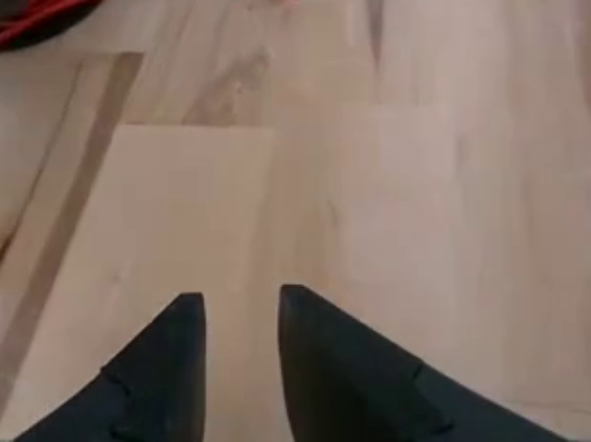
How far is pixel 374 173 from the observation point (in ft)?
0.51

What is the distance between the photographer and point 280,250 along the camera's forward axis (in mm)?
145

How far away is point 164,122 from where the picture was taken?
172 mm

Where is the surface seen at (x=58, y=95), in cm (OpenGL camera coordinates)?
(-7.3, 3.9, -18.4)

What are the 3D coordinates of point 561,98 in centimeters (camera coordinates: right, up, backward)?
(6.4, 3.0, -16.6)

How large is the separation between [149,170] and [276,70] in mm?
48

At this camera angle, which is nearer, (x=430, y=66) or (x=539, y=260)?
(x=539, y=260)

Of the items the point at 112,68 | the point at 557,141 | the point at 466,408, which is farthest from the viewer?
the point at 112,68

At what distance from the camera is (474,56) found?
17.7cm

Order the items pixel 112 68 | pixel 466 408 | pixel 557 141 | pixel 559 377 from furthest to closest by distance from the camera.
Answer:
1. pixel 112 68
2. pixel 557 141
3. pixel 559 377
4. pixel 466 408

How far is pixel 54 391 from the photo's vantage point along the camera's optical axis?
0.418ft

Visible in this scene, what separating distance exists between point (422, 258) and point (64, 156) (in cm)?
9.9

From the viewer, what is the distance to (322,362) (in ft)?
0.27

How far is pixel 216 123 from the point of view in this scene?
6.72 inches

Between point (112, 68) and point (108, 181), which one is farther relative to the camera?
point (112, 68)

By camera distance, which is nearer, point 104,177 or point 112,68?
point 104,177

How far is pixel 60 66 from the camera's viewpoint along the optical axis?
192mm

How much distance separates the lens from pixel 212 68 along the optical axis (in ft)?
0.60

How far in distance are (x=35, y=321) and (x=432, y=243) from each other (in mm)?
91

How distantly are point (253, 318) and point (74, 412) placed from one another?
76mm

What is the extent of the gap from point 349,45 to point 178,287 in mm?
89

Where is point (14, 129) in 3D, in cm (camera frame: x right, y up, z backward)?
(-8.4, 2.8, -17.6)
